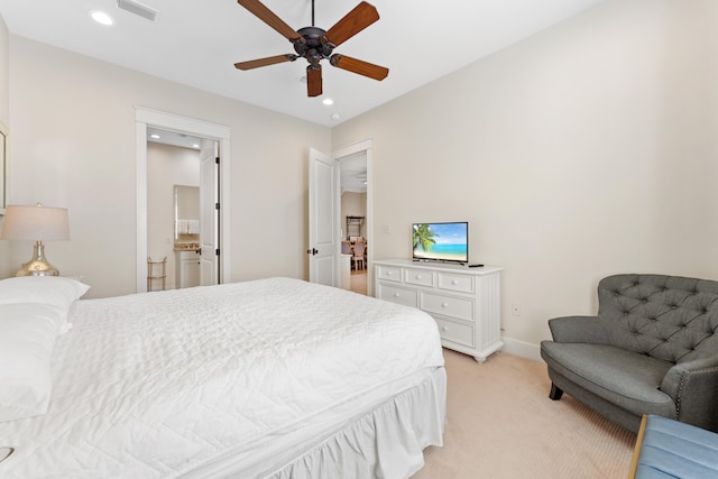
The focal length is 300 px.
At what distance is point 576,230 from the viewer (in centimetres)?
241

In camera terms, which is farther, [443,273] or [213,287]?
[443,273]

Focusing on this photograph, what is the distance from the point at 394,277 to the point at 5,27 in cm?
396

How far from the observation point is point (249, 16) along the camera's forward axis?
91.0 inches

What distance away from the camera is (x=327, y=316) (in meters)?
1.56

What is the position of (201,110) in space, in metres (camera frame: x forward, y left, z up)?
(3.50, 1.86, 1.52)

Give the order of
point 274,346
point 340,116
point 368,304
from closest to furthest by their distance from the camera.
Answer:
1. point 274,346
2. point 368,304
3. point 340,116

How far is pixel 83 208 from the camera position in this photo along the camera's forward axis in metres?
2.81

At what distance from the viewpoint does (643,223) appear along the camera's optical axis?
2123 millimetres

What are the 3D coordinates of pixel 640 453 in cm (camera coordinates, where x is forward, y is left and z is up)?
(101, -96, -73)

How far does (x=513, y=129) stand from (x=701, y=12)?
1.23 m

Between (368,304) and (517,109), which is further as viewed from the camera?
(517,109)

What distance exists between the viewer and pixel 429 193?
3455 millimetres

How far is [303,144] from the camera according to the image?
4414mm

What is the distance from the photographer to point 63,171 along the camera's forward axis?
2711 mm

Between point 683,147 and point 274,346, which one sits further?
point 683,147

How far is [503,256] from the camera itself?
285cm

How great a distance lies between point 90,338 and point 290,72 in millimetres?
2890

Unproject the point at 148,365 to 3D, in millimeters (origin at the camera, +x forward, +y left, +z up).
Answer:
(1007, 714, -427)

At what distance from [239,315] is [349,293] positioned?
74 centimetres

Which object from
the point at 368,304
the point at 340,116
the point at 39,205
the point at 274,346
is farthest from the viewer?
the point at 340,116

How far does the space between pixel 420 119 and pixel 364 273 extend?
5.49 meters

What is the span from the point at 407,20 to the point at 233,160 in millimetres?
2525
